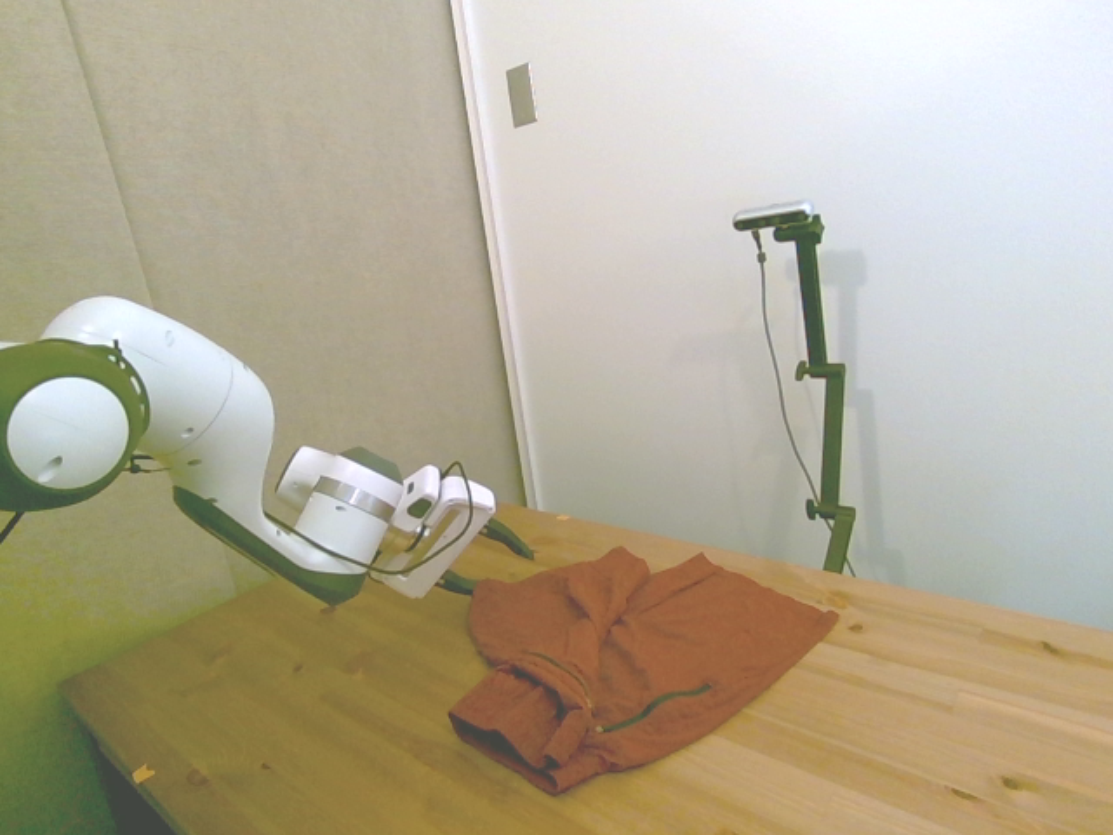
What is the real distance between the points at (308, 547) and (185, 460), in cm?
19.0
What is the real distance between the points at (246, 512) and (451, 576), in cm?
38.0
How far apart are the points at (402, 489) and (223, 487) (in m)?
0.224
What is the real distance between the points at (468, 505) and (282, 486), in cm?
22.9
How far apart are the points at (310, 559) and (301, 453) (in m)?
0.162
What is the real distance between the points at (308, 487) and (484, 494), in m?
0.220
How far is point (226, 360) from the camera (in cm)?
59.0
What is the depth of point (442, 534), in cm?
91.2
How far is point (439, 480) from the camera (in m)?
0.880
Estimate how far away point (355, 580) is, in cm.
75.6
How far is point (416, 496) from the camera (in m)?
0.869
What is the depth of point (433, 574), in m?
0.946
